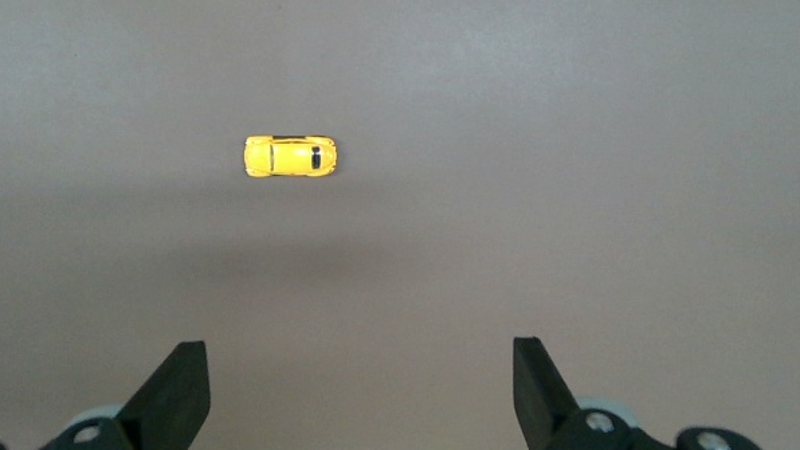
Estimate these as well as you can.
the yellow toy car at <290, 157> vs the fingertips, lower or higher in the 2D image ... higher
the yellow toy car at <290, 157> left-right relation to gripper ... left
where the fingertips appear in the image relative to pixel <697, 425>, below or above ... above
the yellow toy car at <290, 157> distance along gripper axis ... 418 millimeters
